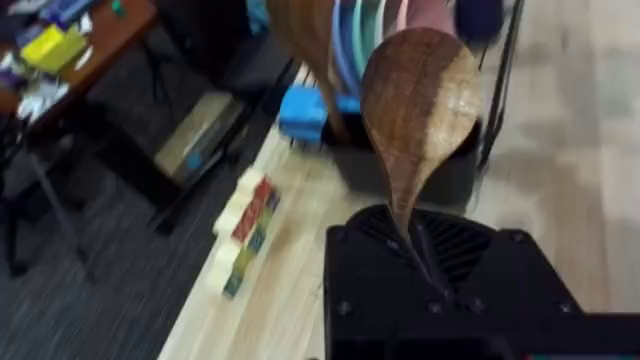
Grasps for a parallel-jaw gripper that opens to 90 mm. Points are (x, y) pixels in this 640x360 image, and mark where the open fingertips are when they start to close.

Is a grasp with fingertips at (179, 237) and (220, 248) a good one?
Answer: No

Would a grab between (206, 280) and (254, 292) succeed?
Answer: No

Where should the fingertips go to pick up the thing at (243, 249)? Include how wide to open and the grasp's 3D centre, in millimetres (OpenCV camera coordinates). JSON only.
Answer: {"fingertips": [[211, 238], [264, 242]], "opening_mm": 79, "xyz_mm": [-102, 73, 466]}

